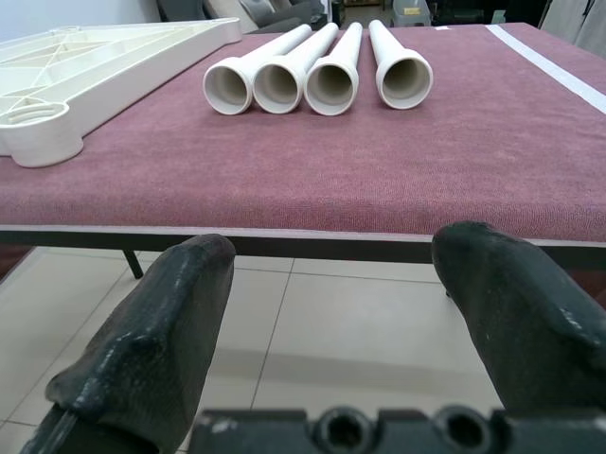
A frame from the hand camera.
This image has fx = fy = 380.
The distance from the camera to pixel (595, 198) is 23 centimeters.
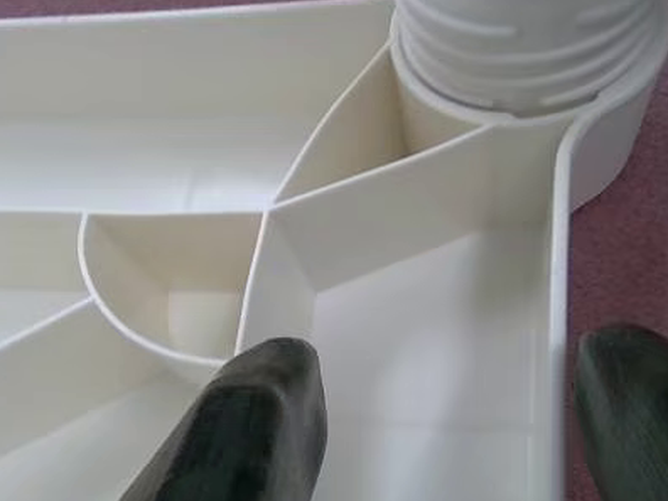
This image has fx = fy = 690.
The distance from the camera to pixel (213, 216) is 15 centimeters.
